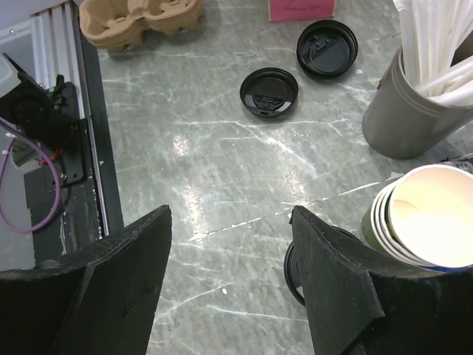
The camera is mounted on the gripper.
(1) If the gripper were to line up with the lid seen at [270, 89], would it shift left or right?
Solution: The answer is right.
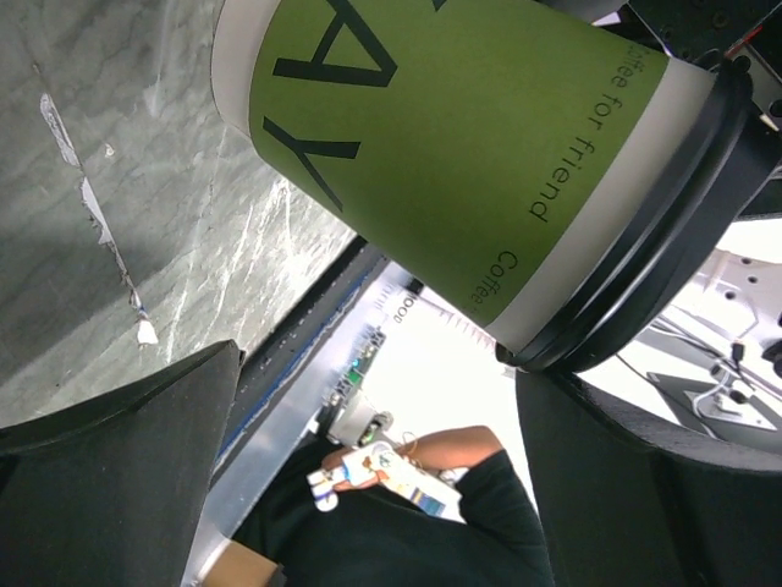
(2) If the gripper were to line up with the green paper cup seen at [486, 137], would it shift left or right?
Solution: The answer is right.
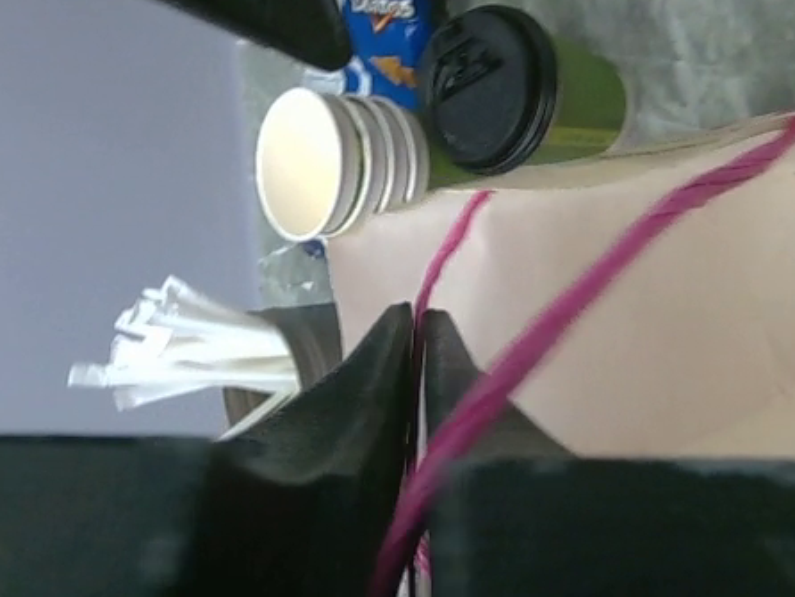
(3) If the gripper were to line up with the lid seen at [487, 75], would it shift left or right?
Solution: The answer is right.
